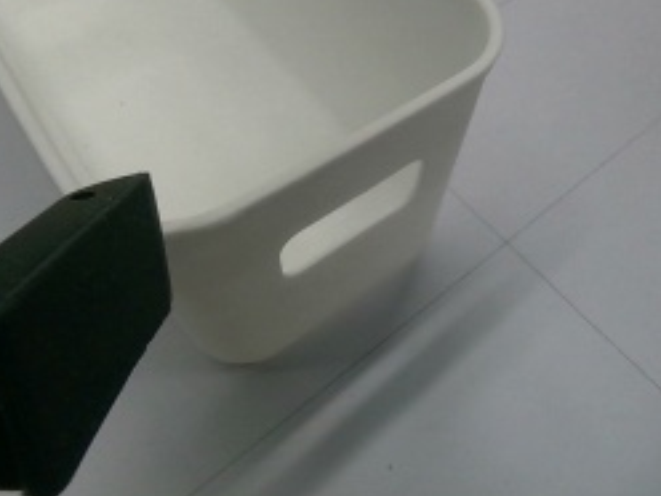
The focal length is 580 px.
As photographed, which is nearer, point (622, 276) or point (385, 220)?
point (385, 220)

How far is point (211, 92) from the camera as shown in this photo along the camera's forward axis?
242 mm

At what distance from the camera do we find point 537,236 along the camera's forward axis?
0.205 m

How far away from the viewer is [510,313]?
19.1 cm

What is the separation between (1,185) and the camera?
22.5cm

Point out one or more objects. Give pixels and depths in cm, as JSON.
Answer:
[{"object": "long white bin", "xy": [449, 129], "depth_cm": 13.0}]

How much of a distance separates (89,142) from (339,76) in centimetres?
10.0

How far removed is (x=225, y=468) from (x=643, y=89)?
0.224 metres

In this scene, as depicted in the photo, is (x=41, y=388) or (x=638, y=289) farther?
(x=638, y=289)

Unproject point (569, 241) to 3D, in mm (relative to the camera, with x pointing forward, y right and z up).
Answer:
(204, 88, 2)

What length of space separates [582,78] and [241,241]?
0.644 feet

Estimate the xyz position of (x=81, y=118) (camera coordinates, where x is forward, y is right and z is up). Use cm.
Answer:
(23.7, -9.6, 5.0)

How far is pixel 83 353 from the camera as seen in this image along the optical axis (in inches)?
2.95

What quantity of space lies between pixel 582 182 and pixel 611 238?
1.03 inches

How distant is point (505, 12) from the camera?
26.4cm

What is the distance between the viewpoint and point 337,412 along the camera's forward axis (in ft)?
0.584

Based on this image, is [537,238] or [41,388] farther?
[537,238]

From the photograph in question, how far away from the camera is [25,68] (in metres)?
0.251
